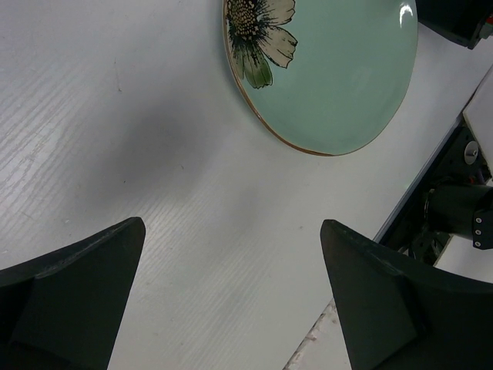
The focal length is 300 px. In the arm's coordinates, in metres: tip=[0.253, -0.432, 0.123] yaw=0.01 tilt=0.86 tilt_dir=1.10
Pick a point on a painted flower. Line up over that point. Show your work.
Painted flower: pixel (256, 35)
Where the gripper would land: (180, 197)
Error right in the picture: about 0.057 m
Error up in the picture: about 0.121 m
Picture right, in the arm's axes = (cos(yaw), sin(yaw)) = (cos(0.01), sin(0.01)) = (1.000, 0.010)
Picture up, in the arm's axes = (-sin(yaw), cos(yaw)) = (-0.010, 1.000)
Move = error right * picture right + error up * picture up = 0.057 * (1.000, 0.010) + 0.121 * (-0.010, 1.000) = (0.056, 0.122) m
Goal = tip + move = (0.253, -0.432) + (0.056, 0.122) = (0.309, -0.310) m
Length of the move = sqrt(0.056^2 + 0.122^2) = 0.134 m
Lined up already (within 0.02 m)? 0.134 >= 0.02, so no
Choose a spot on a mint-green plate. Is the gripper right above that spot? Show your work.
Mint-green plate: pixel (322, 67)
Where the gripper would land: (180, 197)
Error right in the picture: about 0.122 m
Error up in the picture: about 0.106 m
Picture right, in the arm's axes = (cos(yaw), sin(yaw)) = (cos(0.01), sin(0.01)) = (1.000, 0.010)
Picture up, in the arm's axes = (-sin(yaw), cos(yaw)) = (-0.010, 1.000)
Move = error right * picture right + error up * picture up = 0.122 * (1.000, 0.010) + 0.106 * (-0.010, 1.000) = (0.121, 0.107) m
Goal = tip + move = (0.253, -0.432) + (0.121, 0.107) = (0.374, -0.325) m
Length of the move = sqrt(0.121^2 + 0.107^2) = 0.162 m
Lined up (within 0.02 m)? 0.162 >= 0.02, so no
